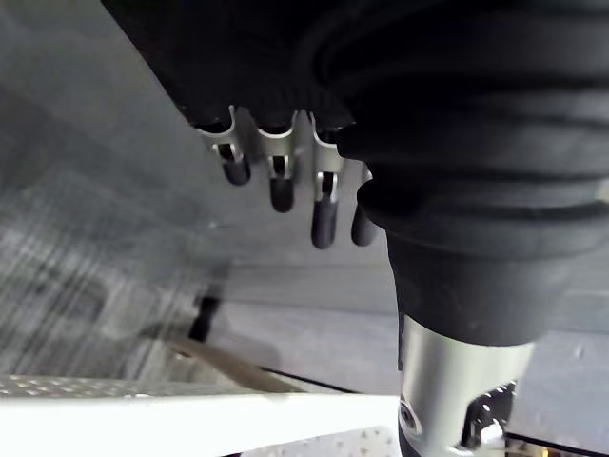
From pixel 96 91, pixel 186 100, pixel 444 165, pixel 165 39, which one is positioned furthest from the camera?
pixel 96 91

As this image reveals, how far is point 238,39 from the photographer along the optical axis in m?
0.070

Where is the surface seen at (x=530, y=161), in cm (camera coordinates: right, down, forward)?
(3.6, -1.3, 4.8)

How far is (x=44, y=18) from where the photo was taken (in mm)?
120

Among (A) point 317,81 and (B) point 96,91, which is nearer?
(A) point 317,81

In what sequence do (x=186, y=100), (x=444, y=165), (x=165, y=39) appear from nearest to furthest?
(x=444, y=165) → (x=165, y=39) → (x=186, y=100)

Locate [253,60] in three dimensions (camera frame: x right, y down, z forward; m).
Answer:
(-0.016, -0.047, 0.077)

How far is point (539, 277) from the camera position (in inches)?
2.41

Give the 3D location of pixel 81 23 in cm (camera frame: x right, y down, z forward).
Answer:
(-9.7, -9.0, 12.0)

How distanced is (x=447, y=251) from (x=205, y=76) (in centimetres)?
8.5

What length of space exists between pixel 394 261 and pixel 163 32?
0.086 metres

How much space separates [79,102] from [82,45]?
47 mm

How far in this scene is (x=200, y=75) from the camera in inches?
3.47

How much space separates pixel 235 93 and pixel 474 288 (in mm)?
92

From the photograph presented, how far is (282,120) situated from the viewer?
4.49 inches

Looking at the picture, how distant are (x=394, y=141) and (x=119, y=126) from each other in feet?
0.604

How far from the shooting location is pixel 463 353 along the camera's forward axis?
8.1cm

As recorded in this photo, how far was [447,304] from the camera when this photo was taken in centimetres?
7.3

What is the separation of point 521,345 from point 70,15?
0.200 meters

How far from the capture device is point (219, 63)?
81 millimetres

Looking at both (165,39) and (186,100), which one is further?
(186,100)

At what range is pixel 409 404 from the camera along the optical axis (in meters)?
0.110
